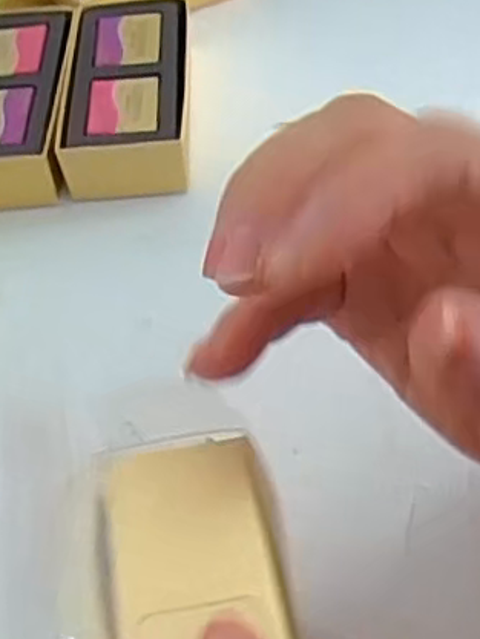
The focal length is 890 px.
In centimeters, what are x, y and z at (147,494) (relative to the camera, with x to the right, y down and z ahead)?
(-1.9, 3.5, 18.6)

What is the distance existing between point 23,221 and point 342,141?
25.7cm

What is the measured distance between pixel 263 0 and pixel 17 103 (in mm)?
171

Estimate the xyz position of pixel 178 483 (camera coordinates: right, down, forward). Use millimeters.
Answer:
(-13, 33, 187)

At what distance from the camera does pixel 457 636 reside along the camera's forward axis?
28.3 cm

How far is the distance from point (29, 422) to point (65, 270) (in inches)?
2.94

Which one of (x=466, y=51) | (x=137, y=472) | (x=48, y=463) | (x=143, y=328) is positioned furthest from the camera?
(x=466, y=51)

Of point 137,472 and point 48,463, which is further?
point 48,463

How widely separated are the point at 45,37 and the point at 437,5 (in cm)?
21.2

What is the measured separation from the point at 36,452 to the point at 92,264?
3.60 inches

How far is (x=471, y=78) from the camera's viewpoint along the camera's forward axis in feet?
1.46

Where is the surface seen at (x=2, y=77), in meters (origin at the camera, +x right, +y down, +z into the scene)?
(-0.114, -0.116, 0.413)

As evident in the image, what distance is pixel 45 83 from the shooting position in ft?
1.35

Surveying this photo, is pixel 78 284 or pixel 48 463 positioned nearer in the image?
pixel 48 463

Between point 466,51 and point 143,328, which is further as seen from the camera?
point 466,51

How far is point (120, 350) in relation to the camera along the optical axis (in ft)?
1.16

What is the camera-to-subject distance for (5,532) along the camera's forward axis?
30.9 cm

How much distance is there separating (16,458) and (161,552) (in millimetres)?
161

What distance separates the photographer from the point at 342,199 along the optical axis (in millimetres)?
163

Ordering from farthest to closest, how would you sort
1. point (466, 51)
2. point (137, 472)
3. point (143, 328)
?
point (466, 51)
point (143, 328)
point (137, 472)

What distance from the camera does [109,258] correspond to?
0.39m

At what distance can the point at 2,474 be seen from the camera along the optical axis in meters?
0.32

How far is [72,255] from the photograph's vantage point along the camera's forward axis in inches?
15.22
